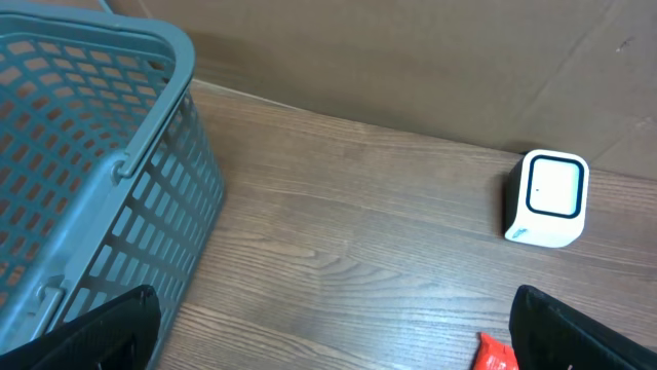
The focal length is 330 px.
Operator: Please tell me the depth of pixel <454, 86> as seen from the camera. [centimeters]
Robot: 50.4 centimeters
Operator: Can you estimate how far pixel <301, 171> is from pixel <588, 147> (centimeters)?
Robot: 47.0 centimeters
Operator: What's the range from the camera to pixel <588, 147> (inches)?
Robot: 20.8 inches
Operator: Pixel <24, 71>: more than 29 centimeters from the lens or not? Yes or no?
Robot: Yes
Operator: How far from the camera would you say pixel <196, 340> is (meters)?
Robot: 0.467 meters
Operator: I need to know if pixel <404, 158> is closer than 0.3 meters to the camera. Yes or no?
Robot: No
